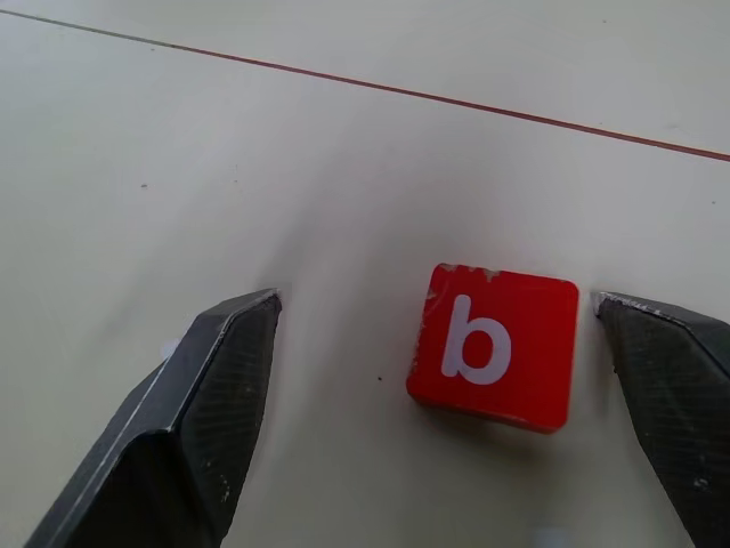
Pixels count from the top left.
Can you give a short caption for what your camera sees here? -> Red letter block between black gripper fingers
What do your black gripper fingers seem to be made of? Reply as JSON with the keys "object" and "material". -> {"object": "gripper fingers", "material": "plastic or rubber"}
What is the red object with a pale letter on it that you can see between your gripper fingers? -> A toy letter block
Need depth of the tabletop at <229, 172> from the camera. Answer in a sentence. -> Its depth is about 133 mm.
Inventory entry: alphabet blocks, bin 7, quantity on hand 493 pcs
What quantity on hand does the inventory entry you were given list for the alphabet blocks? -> 493 pcs
